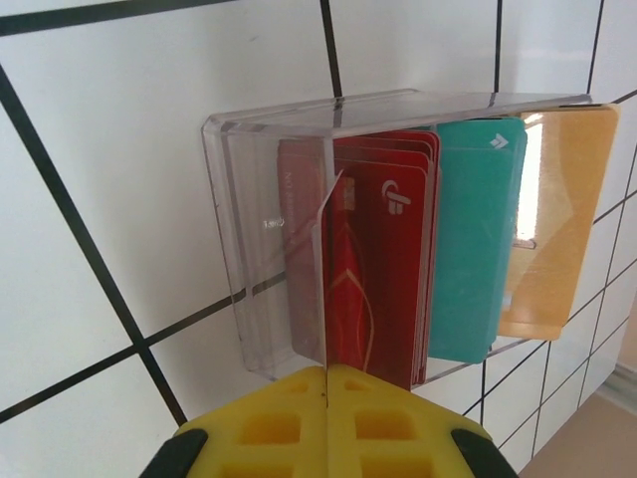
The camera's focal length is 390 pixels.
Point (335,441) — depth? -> 0.060 m
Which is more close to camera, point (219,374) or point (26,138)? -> point (26,138)
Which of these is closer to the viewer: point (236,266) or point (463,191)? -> point (463,191)
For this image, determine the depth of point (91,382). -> 0.132 m
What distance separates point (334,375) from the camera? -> 0.083 m
